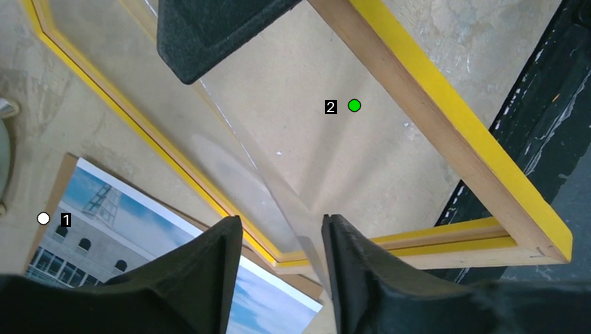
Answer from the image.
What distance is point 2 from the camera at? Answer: 374 mm
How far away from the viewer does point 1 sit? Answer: 426 mm
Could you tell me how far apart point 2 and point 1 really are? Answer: 466 mm
